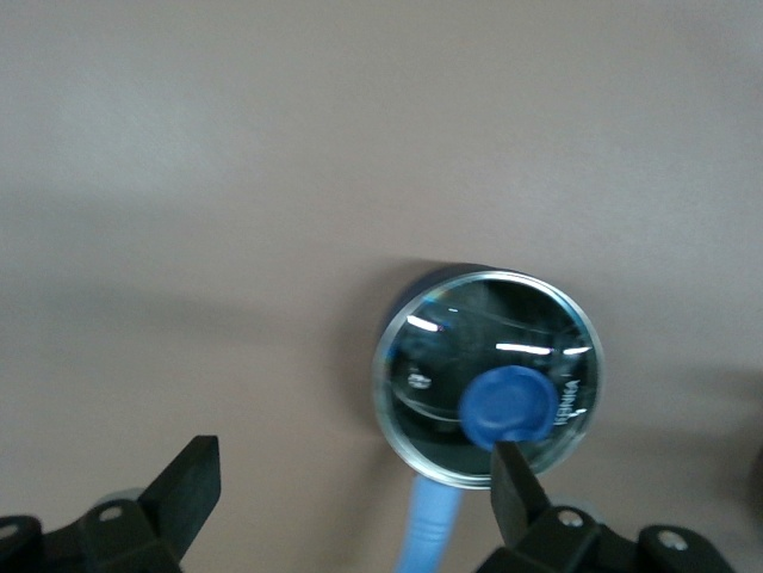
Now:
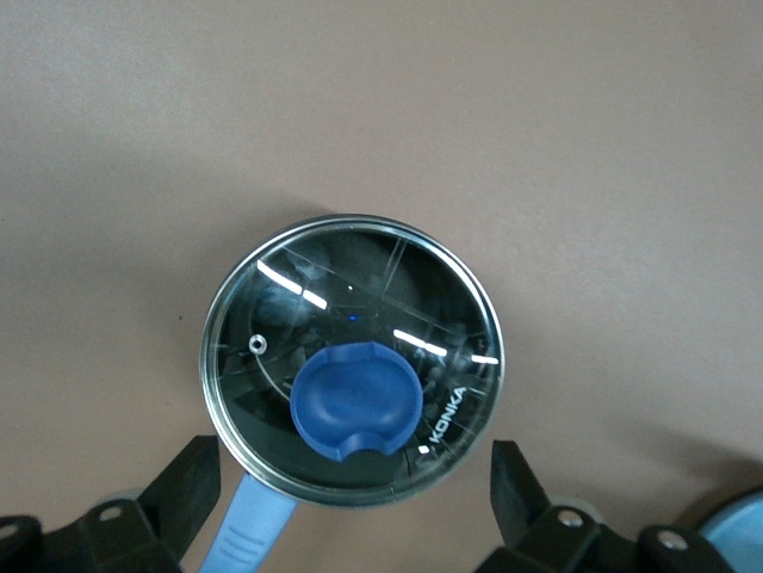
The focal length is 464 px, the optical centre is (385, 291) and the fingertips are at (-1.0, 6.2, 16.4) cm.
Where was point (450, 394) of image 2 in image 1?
[563, 387]
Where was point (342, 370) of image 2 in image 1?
[494, 389]
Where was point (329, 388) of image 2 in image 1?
[487, 403]
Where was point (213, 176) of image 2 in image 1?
[337, 255]
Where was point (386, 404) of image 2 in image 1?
[529, 406]
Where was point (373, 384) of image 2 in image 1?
[518, 395]
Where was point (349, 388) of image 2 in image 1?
[502, 401]
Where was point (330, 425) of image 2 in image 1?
[493, 429]
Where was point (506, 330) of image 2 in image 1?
[593, 321]
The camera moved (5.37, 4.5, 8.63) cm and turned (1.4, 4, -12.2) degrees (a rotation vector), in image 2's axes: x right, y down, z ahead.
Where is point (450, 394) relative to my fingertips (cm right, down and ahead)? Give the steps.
Match in image 1: (563, 387)
Lens distortion: small
Corrected for the turn = (563, 387) rotated by (-1.4, -4, 12.2) degrees = (503, 428)
Disparity in x = 503 - 450 = 53 px
Pixels from centre = 503 - 385 = 118 px
Depth = (focal length * move right - pixels from centre * move ahead) / disparity = (464 * 5.37 - 118 * 8.63) / 53 = (2491.68 - 1018.34) / 53 = 1473.34 / 53 = 27.8 cm
Right of the camera = (x - centre x) * depth / focal length = (450 - 385) * 27.8 / 464 = 3.9 cm
Down from the camera = (y - centre y) * depth / focal length = (394 - 291) * 27.8 / 464 = 6.2 cm
From the fingertips = (right, down, depth) - fingertips = (3.9, 6.2, 27.8) - (-1.0, 6.2, 16.4) = (4.9, 0.0, 11.4) cm
If I closed now, would that point be between the fingertips? no
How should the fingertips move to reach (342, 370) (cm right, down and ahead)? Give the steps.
Match in image 1: (494, 389)
Lens distortion: small
Corrected for the turn = (494, 389) rotated by (-1.4, -4, 12.2) degrees = (437, 417)
Disparity in x = 437 - 342 = 95 px
Pixels from centre = 437 - 385 = 52 px
Depth = (focal length * move right - pixels from centre * move ahead) / disparity = (464 * 5.37 - 52 * 8.63) / 95 = (2491.68 - 448.76) / 95 = 2042.92 / 95 = 21.5 cm
Right of the camera = (x - centre x) * depth / focal length = (342 - 385) * 21.5 / 464 = -2.0 cm
Down from the camera = (y - centre y) * depth / focal length = (370 - 291) * 21.5 / 464 = 3.7 cm
From the fingertips = (right, down, depth) - fingertips = (-2.0, 3.7, 21.5) - (-1.0, 6.2, 16.4) = (-1.0, -2.5, 5.1) cm
If I closed now, would that point be between the fingertips? no
